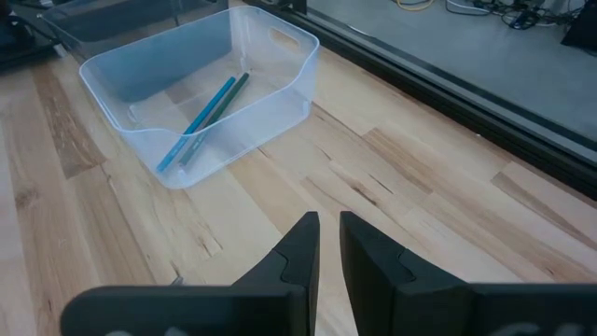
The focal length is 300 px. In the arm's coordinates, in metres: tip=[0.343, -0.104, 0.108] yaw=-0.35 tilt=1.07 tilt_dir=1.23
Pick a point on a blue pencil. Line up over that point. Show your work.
Blue pencil: pixel (179, 144)
Spot straight below the gripper: (318, 319)
Error right in the picture: about -0.109 m
Error up in the picture: about 0.117 m
Picture right, in the arm's axes = (cos(yaw), sin(yaw)) = (cos(-0.35), sin(-0.35)) = (0.939, -0.343)
Picture up, in the arm's axes = (-sin(yaw), cos(yaw)) = (0.343, 0.939)
Move = error right * picture right + error up * picture up = -0.109 * (0.939, -0.343) + 0.117 * (0.343, 0.939) = (-0.062, 0.147) m
Target = tip + move = (0.343, -0.104) + (-0.062, 0.147) = (0.281, 0.043) m
Length of the move = sqrt((-0.062)^2 + 0.147^2) = 0.160 m
Already lined up (within 0.02 m)? 0.160 >= 0.02, so no
